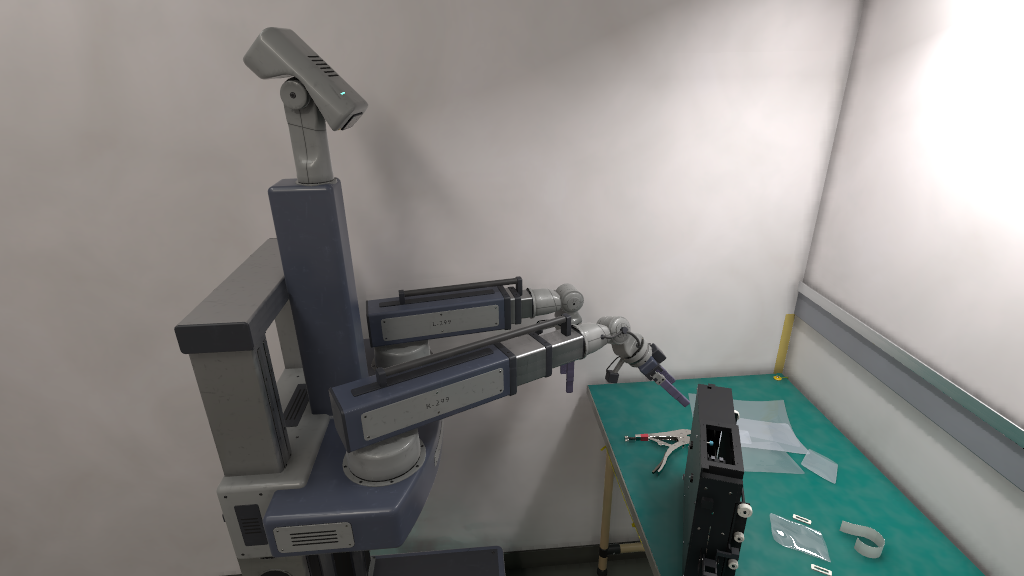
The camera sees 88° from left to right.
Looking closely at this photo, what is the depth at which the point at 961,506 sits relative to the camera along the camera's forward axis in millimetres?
1051

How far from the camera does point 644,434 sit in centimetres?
135.6

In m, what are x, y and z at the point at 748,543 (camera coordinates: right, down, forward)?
(0.472, 0.510, 1.067)

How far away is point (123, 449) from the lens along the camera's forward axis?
5.085 ft

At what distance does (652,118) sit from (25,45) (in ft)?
4.55

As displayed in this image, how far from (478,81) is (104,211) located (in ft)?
3.10

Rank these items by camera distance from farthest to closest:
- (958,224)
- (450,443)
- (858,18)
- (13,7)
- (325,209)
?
(450,443) > (858,18) > (13,7) > (958,224) > (325,209)

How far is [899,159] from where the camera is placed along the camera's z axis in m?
1.16

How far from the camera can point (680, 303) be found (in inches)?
59.70

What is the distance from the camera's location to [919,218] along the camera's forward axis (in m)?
1.12

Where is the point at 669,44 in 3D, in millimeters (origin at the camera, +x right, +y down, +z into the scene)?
(365, -565, 1241)

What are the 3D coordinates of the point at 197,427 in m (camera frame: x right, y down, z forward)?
(-0.906, 0.402, 1.542)

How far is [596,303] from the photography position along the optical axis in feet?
4.90

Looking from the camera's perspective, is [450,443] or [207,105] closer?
[207,105]

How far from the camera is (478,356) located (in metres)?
1.00

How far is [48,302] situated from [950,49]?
2.10 metres

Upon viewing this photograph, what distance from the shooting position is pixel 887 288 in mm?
1212

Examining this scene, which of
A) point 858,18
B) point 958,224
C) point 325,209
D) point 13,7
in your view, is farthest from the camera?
point 858,18

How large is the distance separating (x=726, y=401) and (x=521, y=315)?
49.4 centimetres

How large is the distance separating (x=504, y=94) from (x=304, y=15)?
46.2 centimetres

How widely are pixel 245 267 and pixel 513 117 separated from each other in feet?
2.23

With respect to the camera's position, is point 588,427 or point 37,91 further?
point 588,427
